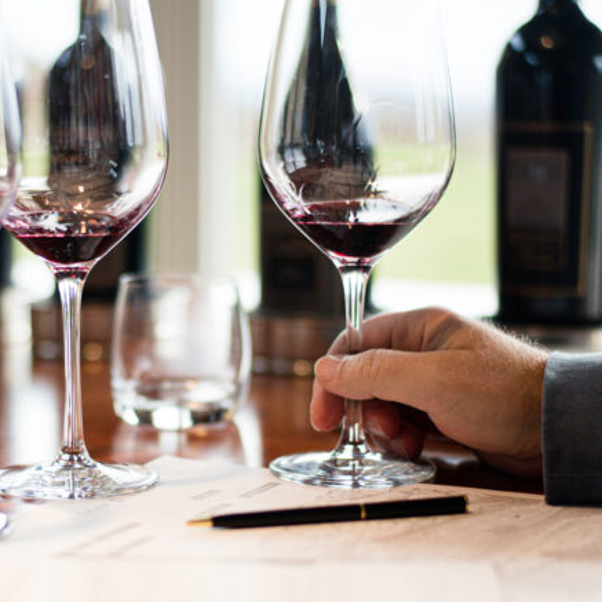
> Tell me if the clear drinking glass at x=178, y=350 is wider than 20 cm. Reply YES or NO.
NO.
> What size is the black pen along its longest edge? (Unit: centimeters) A rough figure will do. Digits only.
12
> Quick one: depth of the black pen? (Unit: centimeters) A rough figure will do. Digits only.
81
